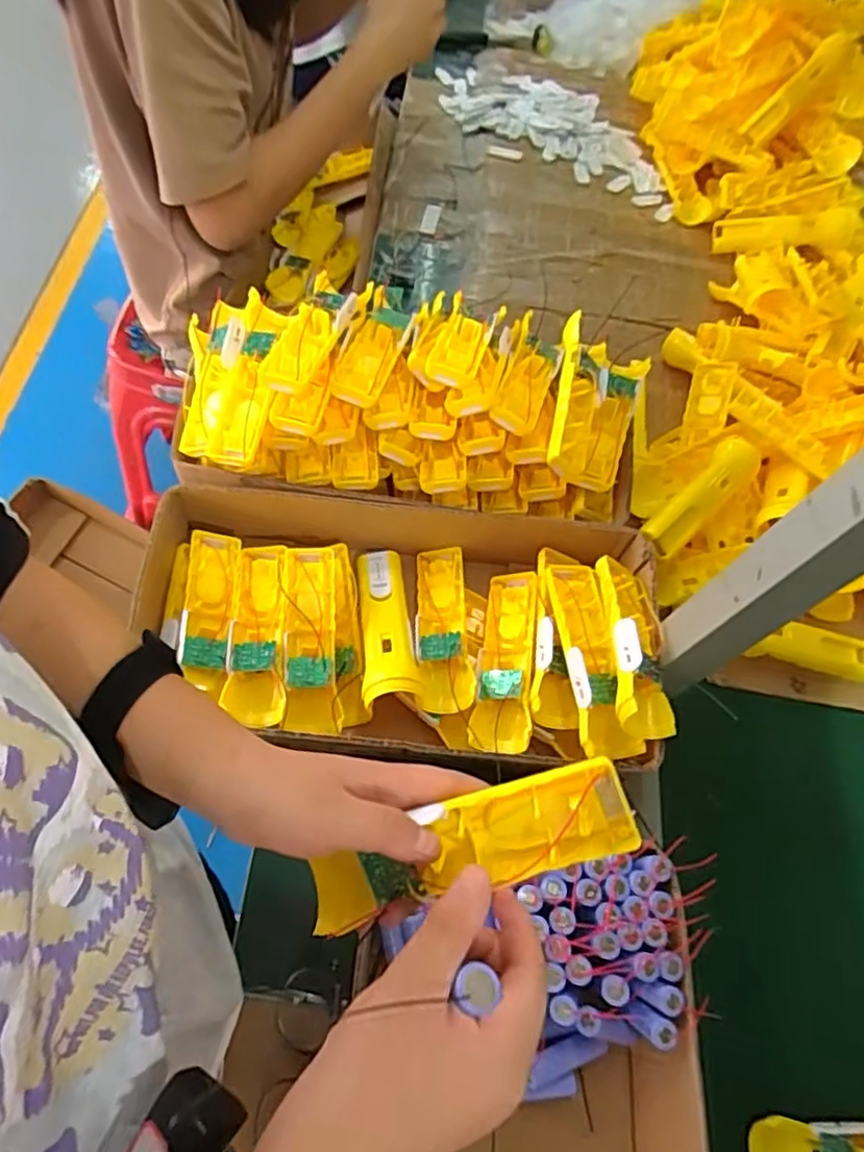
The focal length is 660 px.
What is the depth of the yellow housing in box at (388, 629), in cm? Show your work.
Endpoints: (384, 550), (391, 695)
Real size ~ 12.7 cm
Size in the image = sqrt((391 - 384)**2 + (695 - 550)**2) = 145 px
Distance from the camera = focal length * real size / size in the image = 660 * 12.7 / 145 = 57.8 cm
